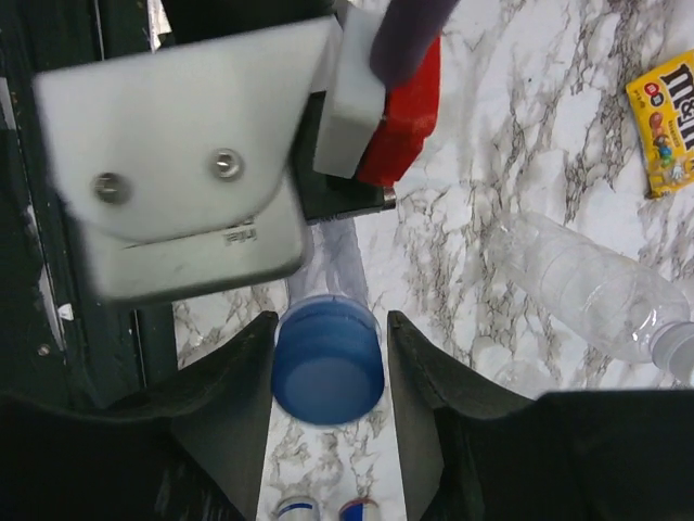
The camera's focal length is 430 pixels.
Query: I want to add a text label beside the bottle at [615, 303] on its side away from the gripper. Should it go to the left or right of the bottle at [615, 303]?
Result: right
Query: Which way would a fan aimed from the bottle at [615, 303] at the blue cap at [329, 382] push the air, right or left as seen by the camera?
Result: left
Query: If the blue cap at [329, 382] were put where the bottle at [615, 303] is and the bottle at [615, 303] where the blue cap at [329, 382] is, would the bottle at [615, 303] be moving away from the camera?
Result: no
